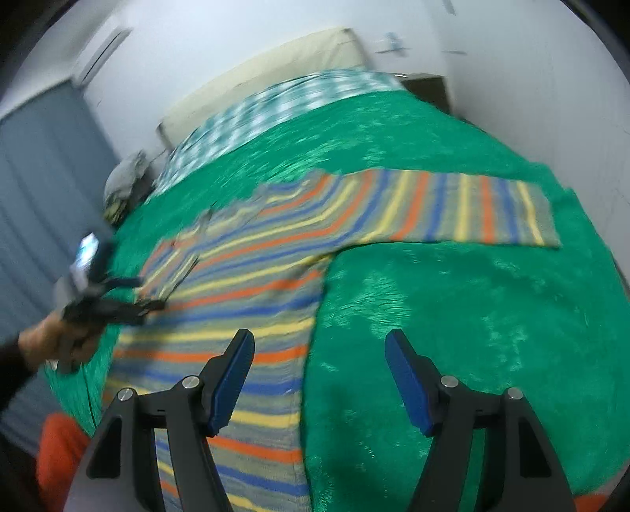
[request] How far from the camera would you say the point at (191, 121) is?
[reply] about 147.1 cm
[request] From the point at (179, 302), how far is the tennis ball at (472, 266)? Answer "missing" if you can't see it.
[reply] missing
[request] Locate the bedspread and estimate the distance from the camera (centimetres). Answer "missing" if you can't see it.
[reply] (473, 315), 15.3 cm
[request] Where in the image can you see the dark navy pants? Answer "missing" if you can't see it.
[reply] missing
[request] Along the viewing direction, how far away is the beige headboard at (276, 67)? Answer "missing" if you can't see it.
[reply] about 121.3 cm
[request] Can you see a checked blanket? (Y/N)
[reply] Y
